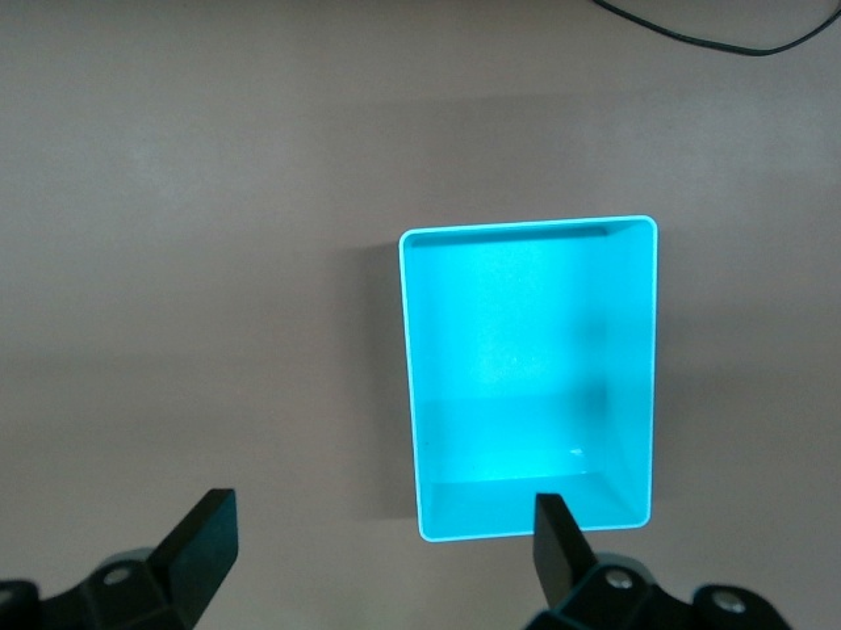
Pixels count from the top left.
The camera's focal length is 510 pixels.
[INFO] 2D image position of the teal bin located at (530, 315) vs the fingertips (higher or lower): Higher.
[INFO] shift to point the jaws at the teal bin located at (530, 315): Right: 5 in; up: 0 in.
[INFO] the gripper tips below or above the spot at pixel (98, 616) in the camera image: Above.
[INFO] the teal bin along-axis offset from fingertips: 17 in.
